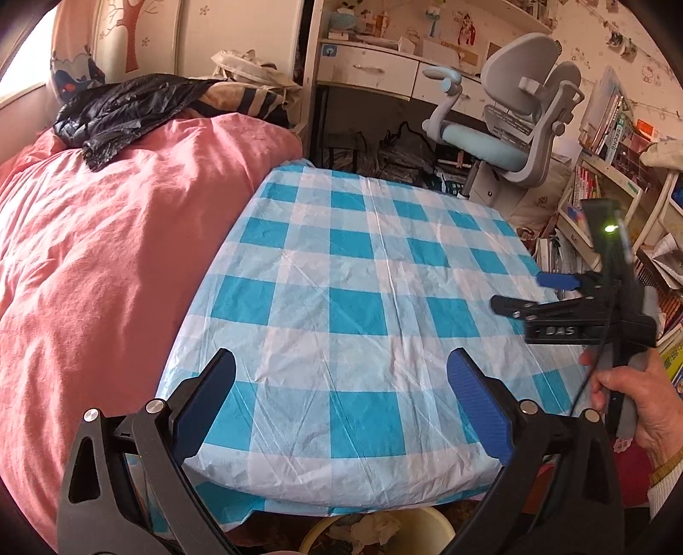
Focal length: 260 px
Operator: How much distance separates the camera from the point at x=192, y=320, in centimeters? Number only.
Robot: 21.2
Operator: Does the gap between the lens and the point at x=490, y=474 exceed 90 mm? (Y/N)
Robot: Y
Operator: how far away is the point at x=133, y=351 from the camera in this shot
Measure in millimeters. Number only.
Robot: 165
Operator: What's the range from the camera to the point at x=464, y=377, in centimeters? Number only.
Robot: 9.6
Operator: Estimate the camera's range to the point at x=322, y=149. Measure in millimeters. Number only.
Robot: 1299
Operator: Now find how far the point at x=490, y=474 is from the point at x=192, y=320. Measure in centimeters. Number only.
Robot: 29.5
